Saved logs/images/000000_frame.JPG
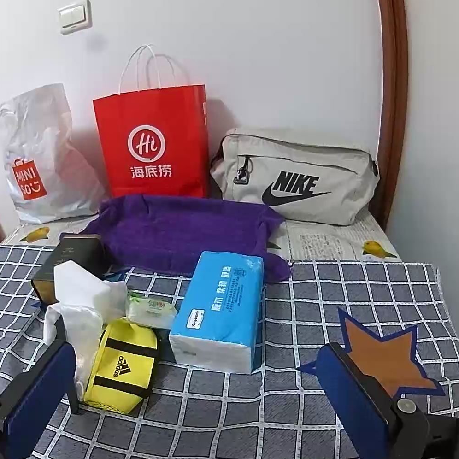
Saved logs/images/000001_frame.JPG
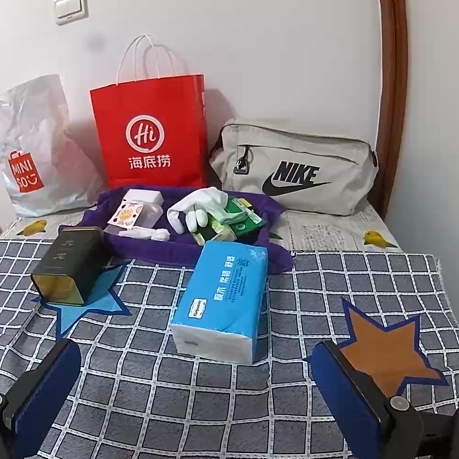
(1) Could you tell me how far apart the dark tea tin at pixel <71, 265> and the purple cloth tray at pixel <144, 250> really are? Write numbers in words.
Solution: twelve centimetres
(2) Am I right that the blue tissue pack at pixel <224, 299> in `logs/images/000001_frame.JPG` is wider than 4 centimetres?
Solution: yes
